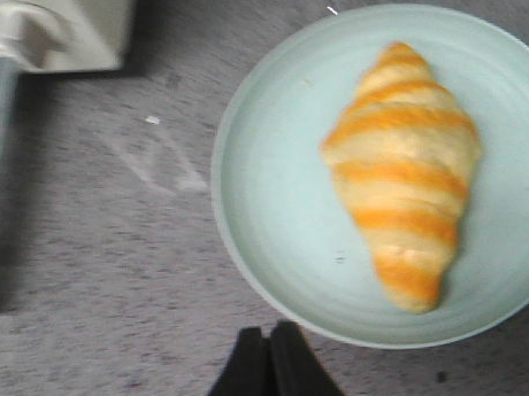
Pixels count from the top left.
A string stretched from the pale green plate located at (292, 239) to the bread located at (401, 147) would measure 8.5 centimeters.
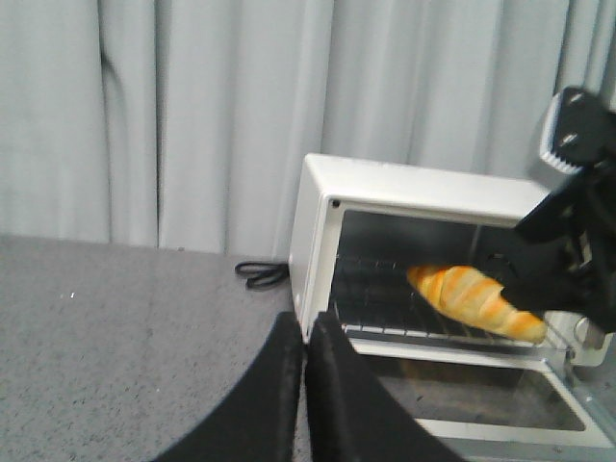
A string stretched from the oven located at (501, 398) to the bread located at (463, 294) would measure 12.9 centimeters.
